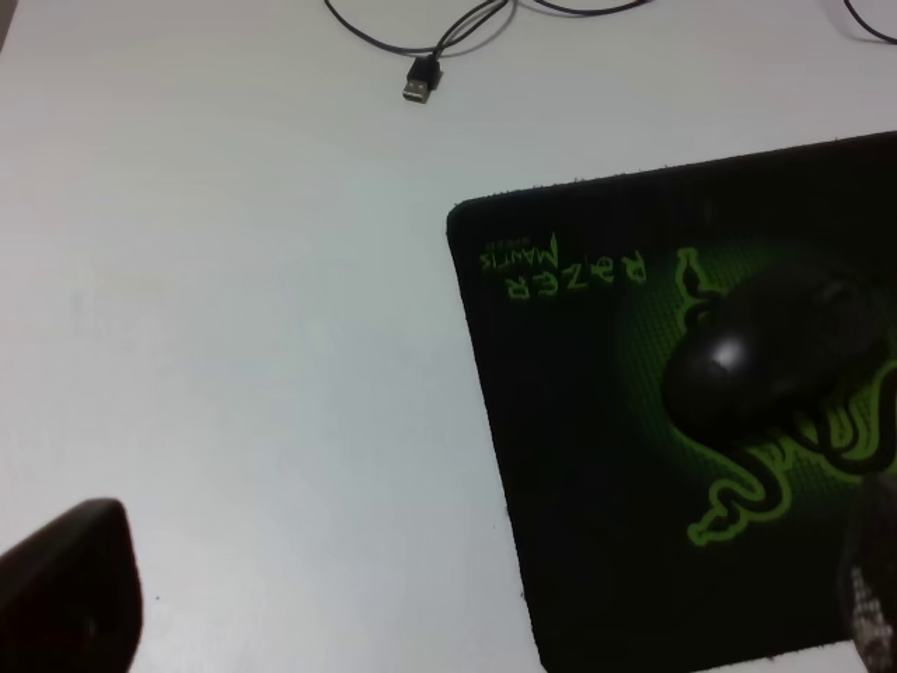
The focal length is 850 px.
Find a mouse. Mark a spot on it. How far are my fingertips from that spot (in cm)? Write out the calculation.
Where the fingertips would meet: at (480, 547), depth ≈ 12.4 cm
Mouse: at (799, 330), depth ≈ 36.5 cm
Forward = object depth - fingertip depth = 36.5 - 12.4 = 24.1 cm
Right of the fingertips ≈ 14.2 cm
Down from the fingertips ≈ -3.5 cm
Distance = sqrt(forward^2 + right^2 + down^2) = sqrt(24.1^2 + 14.2^2 + (-3.5)^2) = 28.2 cm
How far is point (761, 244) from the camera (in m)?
0.433
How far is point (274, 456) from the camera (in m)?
0.382
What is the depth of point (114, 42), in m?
0.525
